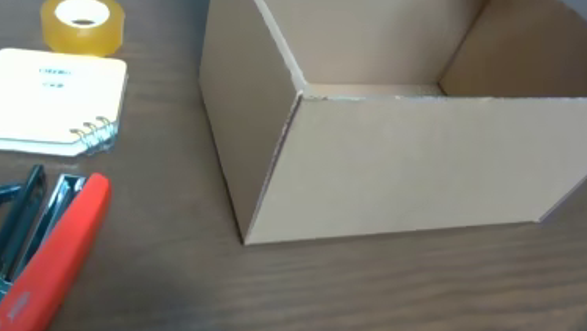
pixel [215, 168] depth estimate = 29.4 centimeters
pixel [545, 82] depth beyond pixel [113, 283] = 9.2 centimeters
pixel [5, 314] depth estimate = 18.1 centimeters
